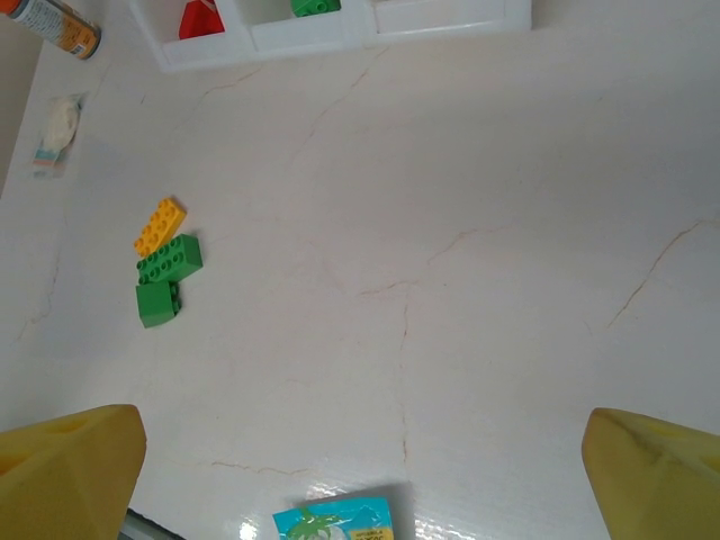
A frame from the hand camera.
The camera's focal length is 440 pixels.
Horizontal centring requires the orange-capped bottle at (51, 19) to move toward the right.
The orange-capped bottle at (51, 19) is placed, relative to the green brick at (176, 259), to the left in this shot.
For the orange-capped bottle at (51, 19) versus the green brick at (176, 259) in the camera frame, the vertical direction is up.
